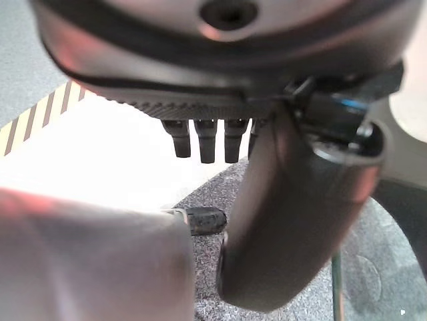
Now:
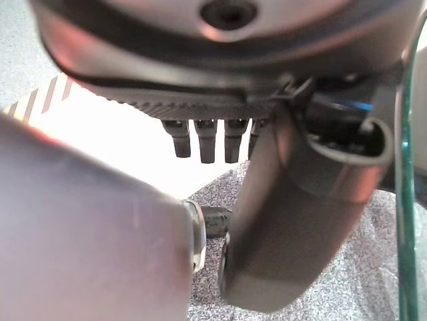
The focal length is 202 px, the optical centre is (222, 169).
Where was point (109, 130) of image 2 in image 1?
[107, 140]
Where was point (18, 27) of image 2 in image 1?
[13, 44]
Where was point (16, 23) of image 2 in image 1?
[11, 41]
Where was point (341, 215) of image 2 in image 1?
on the gripper
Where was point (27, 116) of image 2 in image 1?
[28, 132]
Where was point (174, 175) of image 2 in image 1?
[169, 179]
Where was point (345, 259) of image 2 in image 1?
hidden
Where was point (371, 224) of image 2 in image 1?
hidden
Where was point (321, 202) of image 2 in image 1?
on the gripper
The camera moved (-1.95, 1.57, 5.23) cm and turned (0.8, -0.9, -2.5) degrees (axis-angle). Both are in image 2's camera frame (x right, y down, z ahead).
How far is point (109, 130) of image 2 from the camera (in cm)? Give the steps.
Same point in image 1: (107, 140)
Lens distortion: small
Corrected for the turn = (107, 140) rotated by (-0.8, 0.9, 2.5) degrees = (113, 138)
Shift in y = 138 − 130 = 8 px, too small to triangulate
Depth ≈ 56.3 cm
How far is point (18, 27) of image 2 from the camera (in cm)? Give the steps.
Same point in image 1: (13, 44)
Lens distortion: too large to triangulate
Depth ≈ 64.1 cm
